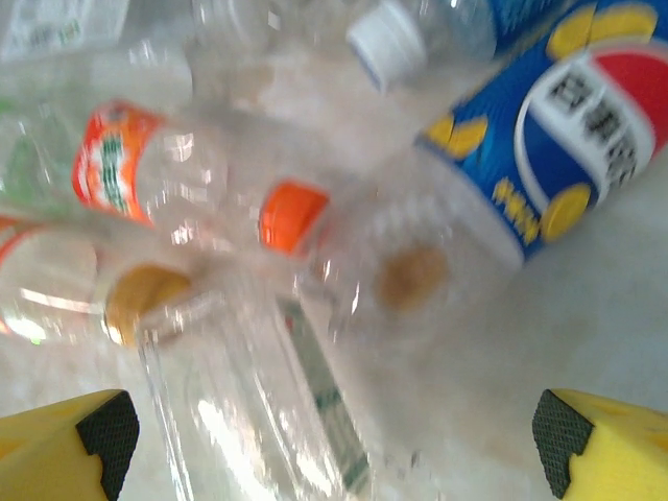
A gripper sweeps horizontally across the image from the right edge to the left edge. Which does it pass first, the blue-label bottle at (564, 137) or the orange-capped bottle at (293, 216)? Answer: The blue-label bottle.
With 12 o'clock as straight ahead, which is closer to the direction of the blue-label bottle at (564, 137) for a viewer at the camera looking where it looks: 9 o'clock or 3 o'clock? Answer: 3 o'clock.
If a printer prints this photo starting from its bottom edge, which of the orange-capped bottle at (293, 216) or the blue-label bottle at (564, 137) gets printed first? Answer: The orange-capped bottle.
